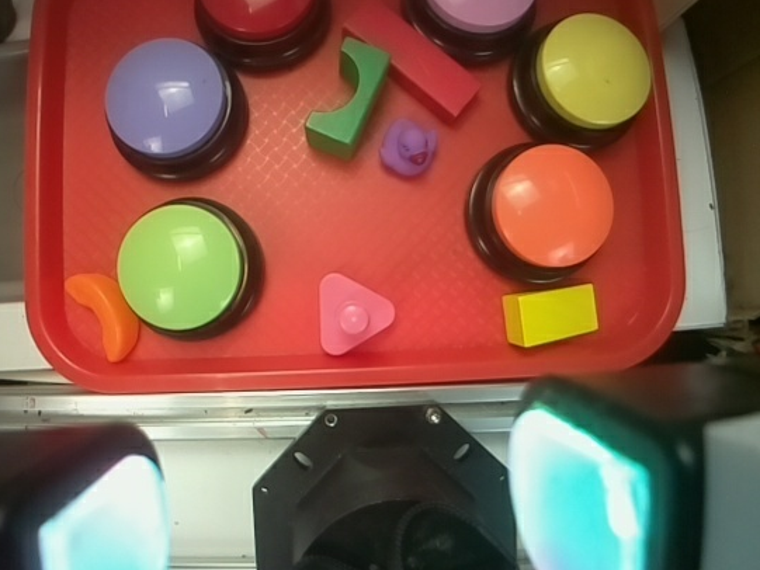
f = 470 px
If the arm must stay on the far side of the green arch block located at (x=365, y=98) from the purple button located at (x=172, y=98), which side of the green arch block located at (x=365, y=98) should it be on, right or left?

right

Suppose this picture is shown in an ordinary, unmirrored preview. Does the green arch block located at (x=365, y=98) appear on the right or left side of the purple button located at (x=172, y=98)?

right

